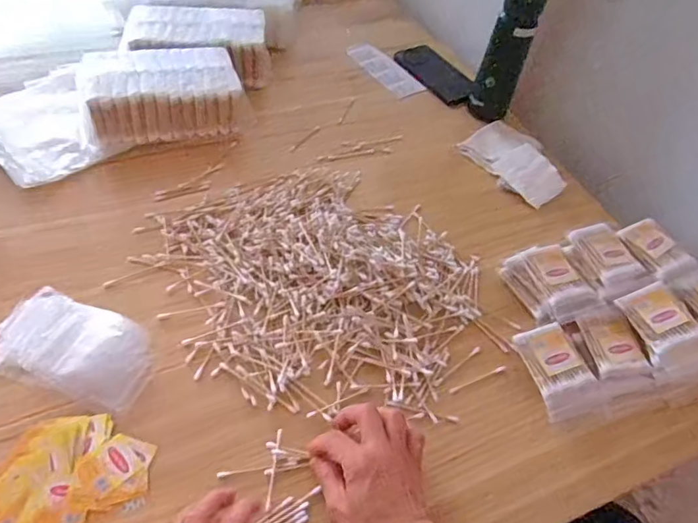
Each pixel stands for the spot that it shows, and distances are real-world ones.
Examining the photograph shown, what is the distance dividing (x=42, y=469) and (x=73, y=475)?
0.079ft

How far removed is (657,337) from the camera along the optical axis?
50.8 centimetres

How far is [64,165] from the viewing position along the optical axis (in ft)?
2.09

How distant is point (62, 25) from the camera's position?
88.0 cm

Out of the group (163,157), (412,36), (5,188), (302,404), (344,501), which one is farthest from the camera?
(412,36)

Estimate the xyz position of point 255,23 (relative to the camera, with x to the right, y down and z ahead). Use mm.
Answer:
(-139, -354, 771)

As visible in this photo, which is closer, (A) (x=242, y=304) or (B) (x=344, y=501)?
(B) (x=344, y=501)

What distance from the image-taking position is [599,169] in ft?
2.43

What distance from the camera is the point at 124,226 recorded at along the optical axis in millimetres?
602

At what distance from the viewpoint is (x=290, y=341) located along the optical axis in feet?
1.70

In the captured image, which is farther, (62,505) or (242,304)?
(242,304)

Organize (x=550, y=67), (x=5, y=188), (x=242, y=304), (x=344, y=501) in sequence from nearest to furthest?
(x=344, y=501) → (x=242, y=304) → (x=5, y=188) → (x=550, y=67)

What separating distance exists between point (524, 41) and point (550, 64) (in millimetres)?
112

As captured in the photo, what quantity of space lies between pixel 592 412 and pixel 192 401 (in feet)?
1.24

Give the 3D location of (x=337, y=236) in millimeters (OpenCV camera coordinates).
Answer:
(-13, -28, 583)

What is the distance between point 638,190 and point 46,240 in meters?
0.73

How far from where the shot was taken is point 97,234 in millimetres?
591

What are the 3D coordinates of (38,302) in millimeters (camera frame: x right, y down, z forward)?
(-307, 41, 510)

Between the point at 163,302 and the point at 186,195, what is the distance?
15.8 centimetres

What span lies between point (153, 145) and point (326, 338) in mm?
387

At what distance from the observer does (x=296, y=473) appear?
0.45 meters

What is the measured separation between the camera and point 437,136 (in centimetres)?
75.8

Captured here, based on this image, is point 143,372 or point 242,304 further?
point 242,304
